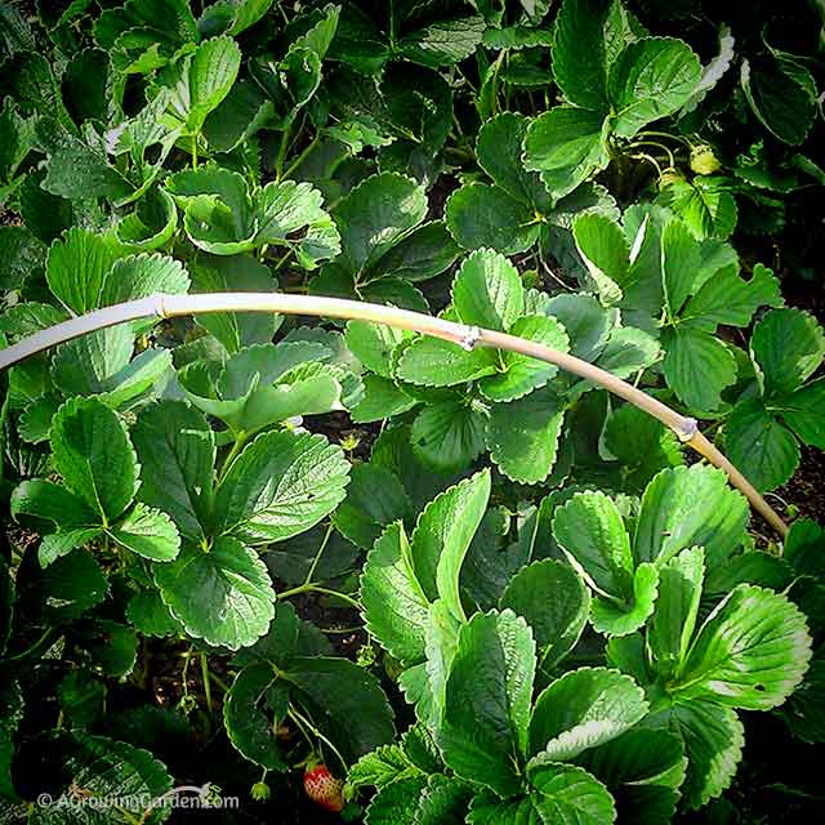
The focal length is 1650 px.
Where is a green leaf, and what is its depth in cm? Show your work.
Pixel: (489, 701)
Endpoints: (481, 784), (496, 614)
Apparent size = √((496 - 481)² + (784 - 614)²) = 171 px
Actual size ≈ 7.7 cm
Distance from the camera = focal length × actual size / apparent size = 1650 × 7.7 / 171 = 74.3 cm
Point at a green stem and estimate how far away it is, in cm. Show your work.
Pixel: (319, 591)
Endpoints: (277, 593), (360, 602)
Apparent size = √((360 - 277)² + (602 - 593)²) = 83 px
Actual size ≈ 4.7 cm
Distance from the camera = focal length × actual size / apparent size = 1650 × 4.7 / 83 = 93.4 cm
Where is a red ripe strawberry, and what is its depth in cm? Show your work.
Pixel: (324, 788)
Endpoints: (310, 770), (340, 810)
Apparent size = √((340 - 310)² + (810 - 770)²) = 50 px
Actual size ≈ 2.7 cm
Distance from the camera = focal length × actual size / apparent size = 1650 × 2.7 / 50 = 89.1 cm
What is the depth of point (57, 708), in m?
0.894
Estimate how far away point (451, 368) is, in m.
0.882
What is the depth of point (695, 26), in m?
1.121
